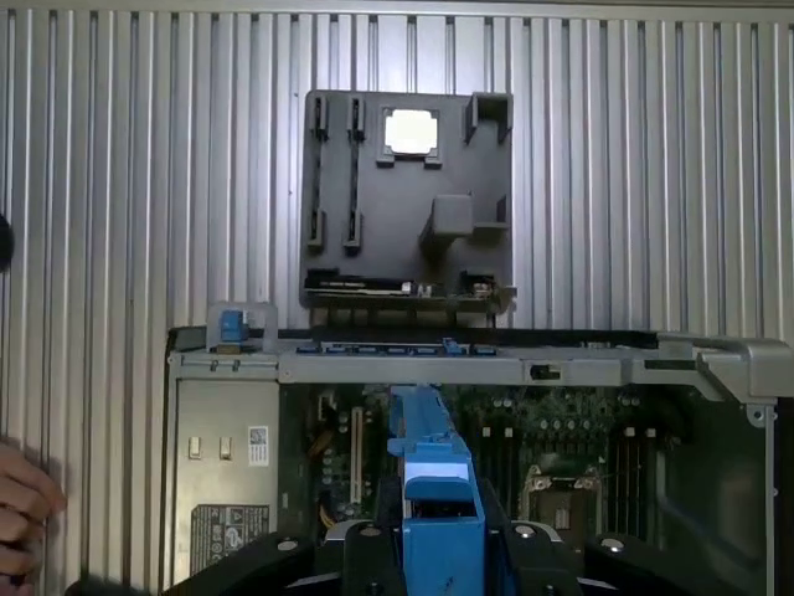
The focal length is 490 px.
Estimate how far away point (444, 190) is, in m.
0.480
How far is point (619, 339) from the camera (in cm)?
46.7
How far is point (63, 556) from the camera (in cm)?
47.3
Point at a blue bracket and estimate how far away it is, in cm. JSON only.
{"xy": [442, 546], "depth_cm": 10.2}
